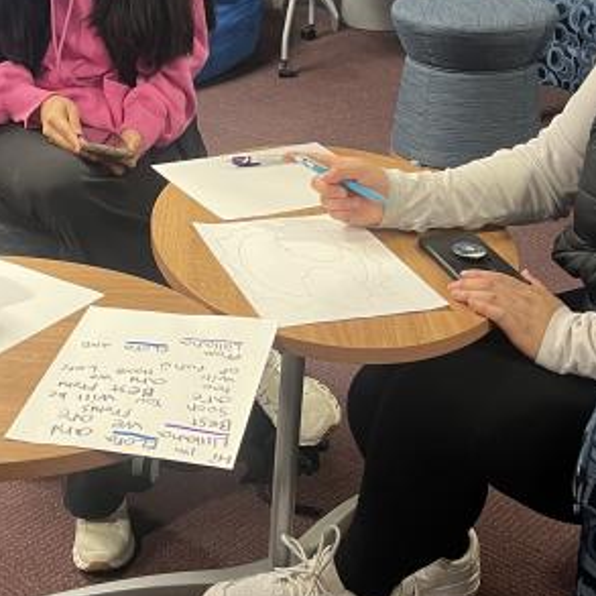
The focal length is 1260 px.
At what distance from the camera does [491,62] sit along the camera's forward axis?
3460mm

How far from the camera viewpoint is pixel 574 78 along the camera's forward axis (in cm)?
392

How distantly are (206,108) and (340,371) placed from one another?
1754mm

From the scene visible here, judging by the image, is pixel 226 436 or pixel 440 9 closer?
pixel 226 436

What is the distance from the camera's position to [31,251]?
7.12 ft

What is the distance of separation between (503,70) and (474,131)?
0.60ft

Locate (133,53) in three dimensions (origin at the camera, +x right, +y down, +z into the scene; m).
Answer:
(-0.29, -0.43, 2.17)

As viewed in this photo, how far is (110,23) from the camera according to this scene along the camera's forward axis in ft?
7.01

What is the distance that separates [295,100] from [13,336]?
9.84 feet

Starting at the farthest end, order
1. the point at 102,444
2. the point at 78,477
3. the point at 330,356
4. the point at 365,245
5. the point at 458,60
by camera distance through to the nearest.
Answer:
the point at 458,60 > the point at 78,477 > the point at 365,245 > the point at 330,356 > the point at 102,444

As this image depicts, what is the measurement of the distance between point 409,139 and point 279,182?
6.04 ft

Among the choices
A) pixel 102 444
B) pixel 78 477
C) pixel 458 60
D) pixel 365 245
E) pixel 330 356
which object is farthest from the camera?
pixel 458 60

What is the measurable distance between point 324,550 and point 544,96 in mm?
2878

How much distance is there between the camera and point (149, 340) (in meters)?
1.31

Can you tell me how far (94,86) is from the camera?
217cm

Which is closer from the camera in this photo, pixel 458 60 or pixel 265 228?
pixel 265 228

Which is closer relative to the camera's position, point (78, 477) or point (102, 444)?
point (102, 444)

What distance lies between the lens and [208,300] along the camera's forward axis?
1.43 m

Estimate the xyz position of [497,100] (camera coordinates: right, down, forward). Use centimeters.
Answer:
(54, -54, 349)

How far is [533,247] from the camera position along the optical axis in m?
3.21

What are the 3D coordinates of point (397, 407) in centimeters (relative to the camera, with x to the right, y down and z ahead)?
(12, 13, 154)

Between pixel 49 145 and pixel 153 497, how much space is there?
25.0 inches

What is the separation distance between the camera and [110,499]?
1.99 m
